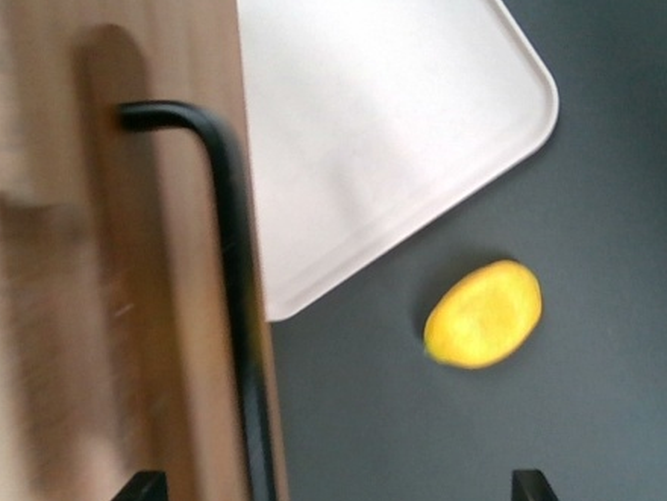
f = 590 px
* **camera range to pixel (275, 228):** 43.7 cm.
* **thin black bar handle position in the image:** (240, 372)
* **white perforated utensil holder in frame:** No.
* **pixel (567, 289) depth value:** 39.3 cm.
